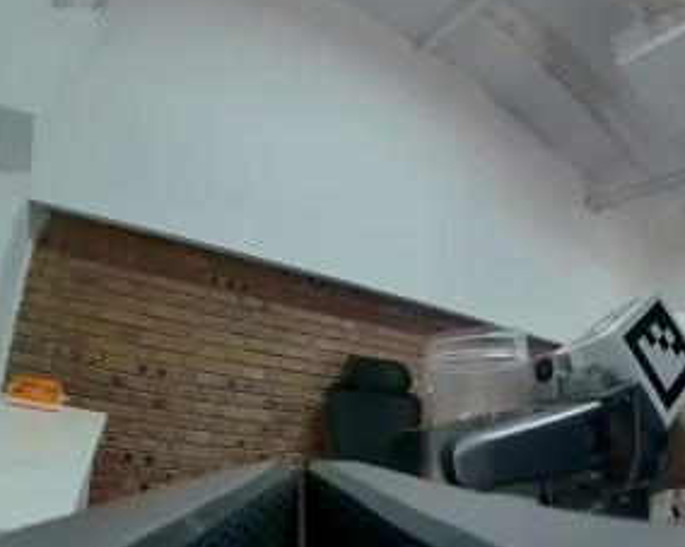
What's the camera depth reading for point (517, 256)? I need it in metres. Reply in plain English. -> Point (517, 256) sits about 2.26 m away.
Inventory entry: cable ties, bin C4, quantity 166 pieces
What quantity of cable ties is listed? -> The entry lists 166 pieces.
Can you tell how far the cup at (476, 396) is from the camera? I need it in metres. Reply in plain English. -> About 0.18 m.
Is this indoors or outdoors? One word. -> Indoors
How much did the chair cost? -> The photo can't tell me what the chair cost.
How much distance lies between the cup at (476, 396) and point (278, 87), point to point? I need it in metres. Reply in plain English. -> Around 1.68 m.
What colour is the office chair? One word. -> Black
